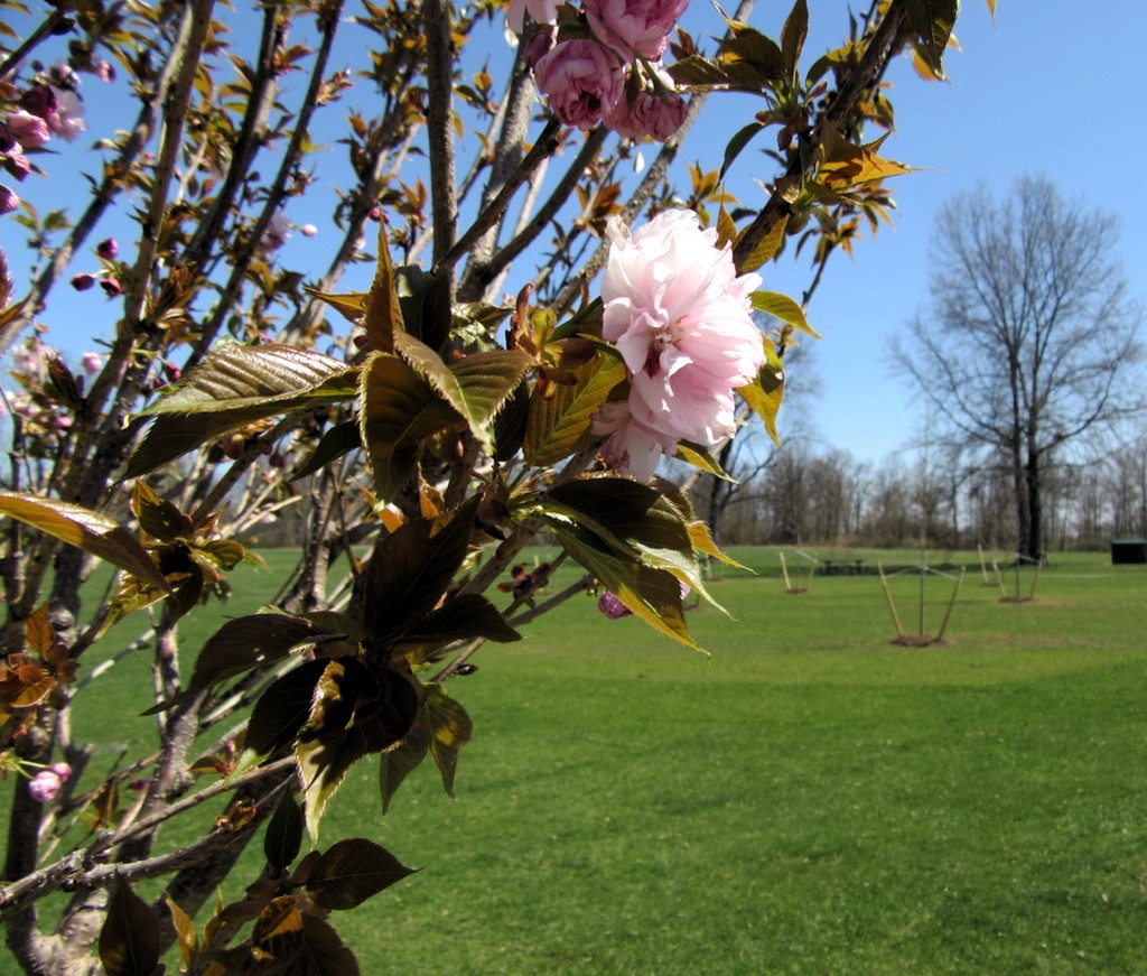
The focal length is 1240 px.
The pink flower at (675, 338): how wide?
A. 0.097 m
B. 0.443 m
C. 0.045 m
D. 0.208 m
C. 0.045 m

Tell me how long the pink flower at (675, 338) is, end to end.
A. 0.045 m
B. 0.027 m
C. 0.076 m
C. 0.076 m

